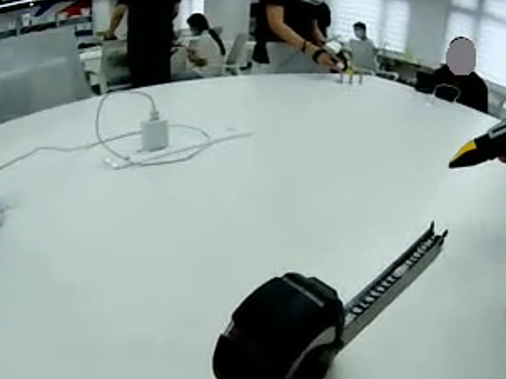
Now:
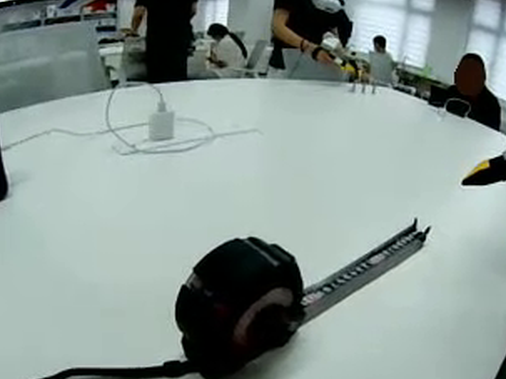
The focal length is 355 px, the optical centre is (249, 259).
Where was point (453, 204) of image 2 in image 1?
[460, 199]
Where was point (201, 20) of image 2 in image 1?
[180, 19]
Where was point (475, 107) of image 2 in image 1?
[463, 92]
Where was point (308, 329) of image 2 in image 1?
[344, 357]
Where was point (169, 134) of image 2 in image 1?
[164, 143]
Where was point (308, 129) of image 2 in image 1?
[304, 127]
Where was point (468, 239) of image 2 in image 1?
[481, 237]
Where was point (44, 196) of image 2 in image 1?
[38, 222]
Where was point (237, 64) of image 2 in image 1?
[217, 60]
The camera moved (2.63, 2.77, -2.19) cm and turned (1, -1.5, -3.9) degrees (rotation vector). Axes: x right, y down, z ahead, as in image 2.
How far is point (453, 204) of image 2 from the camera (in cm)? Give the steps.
Same point in image 1: (460, 199)
Lens distortion: too large to triangulate
Depth by eye ~ 52.2 cm
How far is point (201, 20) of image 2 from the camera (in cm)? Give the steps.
Same point in image 1: (180, 19)
Lens distortion: too large to triangulate
Depth by eye ~ 552.5 cm
